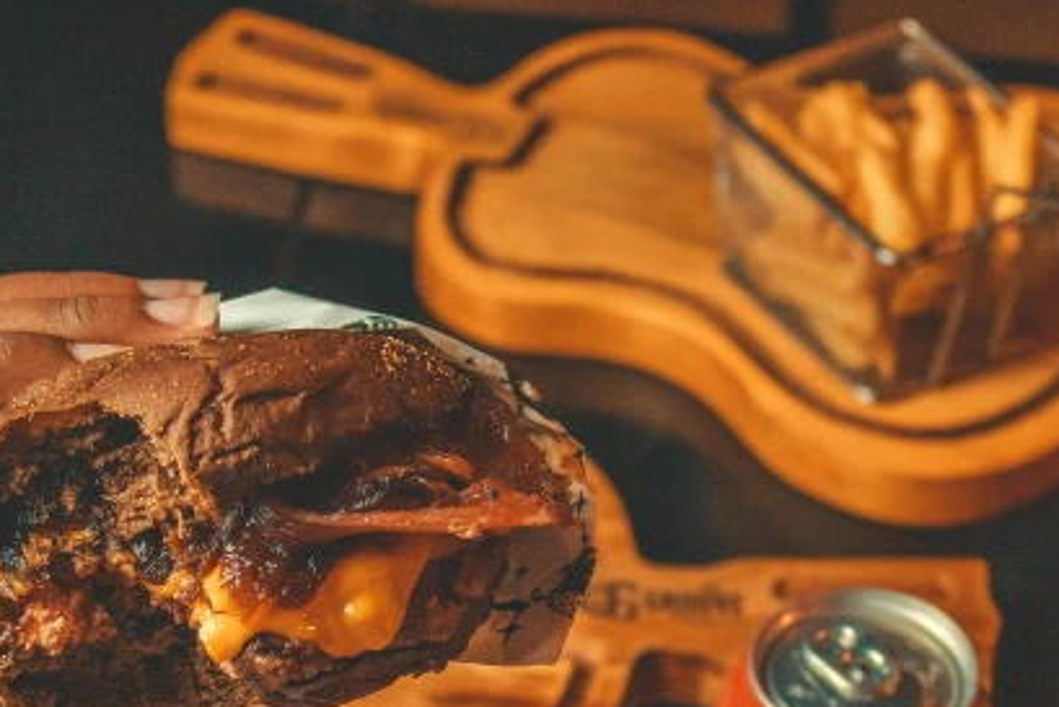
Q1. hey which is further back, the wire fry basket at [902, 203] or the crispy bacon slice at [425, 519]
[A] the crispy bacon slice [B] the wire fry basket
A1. B

